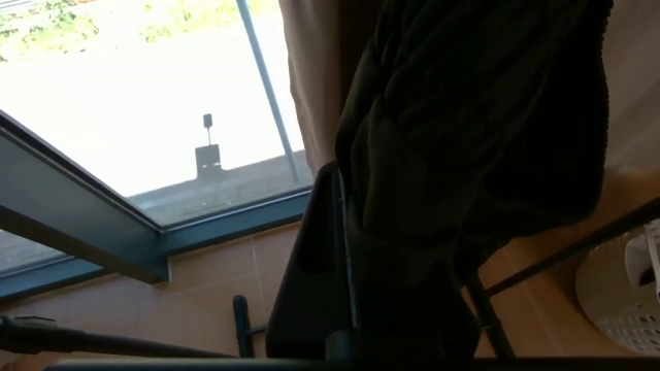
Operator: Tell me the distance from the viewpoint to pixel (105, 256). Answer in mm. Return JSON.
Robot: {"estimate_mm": 870}
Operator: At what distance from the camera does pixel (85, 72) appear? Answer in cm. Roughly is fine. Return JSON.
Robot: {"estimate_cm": 63}
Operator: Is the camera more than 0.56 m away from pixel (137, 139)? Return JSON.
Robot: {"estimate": true}
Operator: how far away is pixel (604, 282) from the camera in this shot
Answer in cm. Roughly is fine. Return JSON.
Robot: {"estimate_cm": 88}
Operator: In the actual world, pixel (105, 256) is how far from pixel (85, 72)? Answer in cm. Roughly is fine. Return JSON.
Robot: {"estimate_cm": 48}
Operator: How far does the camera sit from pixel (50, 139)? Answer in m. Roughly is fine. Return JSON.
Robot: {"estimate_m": 0.74}
